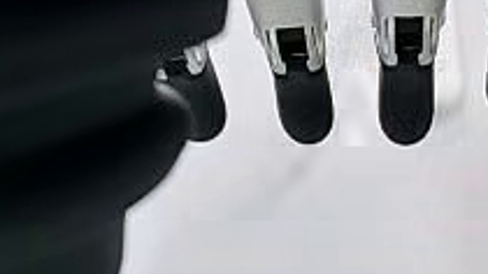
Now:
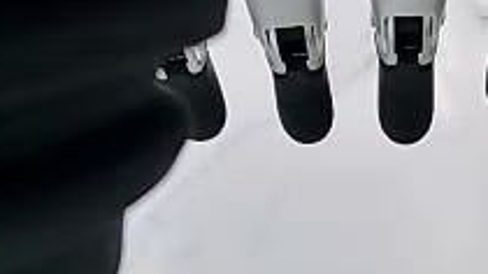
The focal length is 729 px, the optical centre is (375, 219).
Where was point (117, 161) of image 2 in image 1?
on the gripper
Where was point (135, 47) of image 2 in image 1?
on the gripper
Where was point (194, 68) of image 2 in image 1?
on the gripper
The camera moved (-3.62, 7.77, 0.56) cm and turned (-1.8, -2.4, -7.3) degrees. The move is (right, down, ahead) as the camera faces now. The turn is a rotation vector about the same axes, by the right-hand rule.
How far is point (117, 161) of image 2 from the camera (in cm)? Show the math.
In image 1: it moves with the camera, so can't triangulate
Depth by eye ~ 6.5 cm
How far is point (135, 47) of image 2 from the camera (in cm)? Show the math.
In image 1: it moves with the camera, so can't triangulate
Depth by eye ~ 6.3 cm
